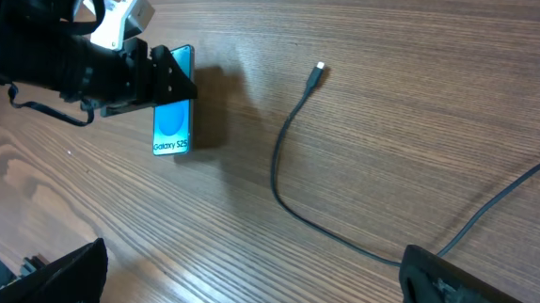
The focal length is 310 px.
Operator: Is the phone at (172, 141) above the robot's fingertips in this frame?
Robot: Yes.
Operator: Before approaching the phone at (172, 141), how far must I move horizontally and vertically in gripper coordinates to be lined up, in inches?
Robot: Left by 4.2 inches; down by 3.3 inches.
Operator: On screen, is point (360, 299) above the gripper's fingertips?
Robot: No.
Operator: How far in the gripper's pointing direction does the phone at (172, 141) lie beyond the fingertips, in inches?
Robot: ~11.2 inches.
